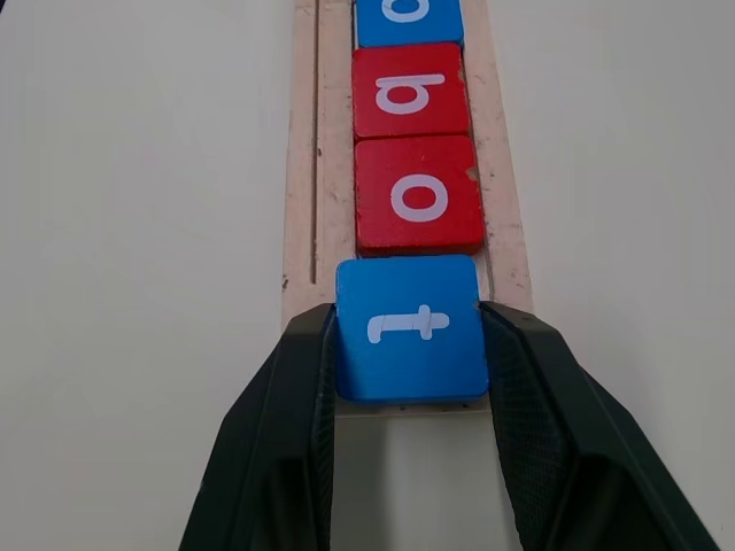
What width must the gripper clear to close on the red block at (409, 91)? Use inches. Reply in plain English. 1.2in
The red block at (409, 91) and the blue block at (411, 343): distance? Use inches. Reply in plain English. Looks like 2.7in.
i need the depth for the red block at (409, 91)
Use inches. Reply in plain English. 4.6in or so.
